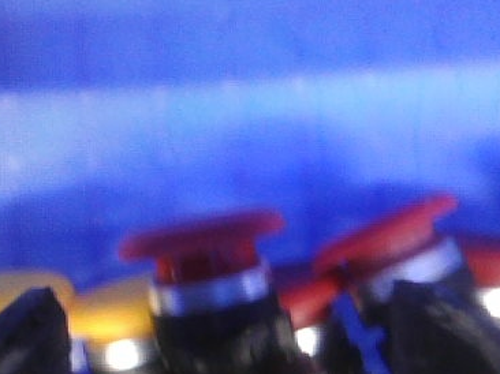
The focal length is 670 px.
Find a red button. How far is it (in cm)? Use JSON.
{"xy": [205, 249], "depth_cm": 14.4}
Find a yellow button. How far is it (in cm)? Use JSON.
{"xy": [111, 313], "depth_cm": 16.6}
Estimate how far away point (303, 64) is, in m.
0.205
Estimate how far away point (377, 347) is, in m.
0.176
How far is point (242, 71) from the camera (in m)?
0.203
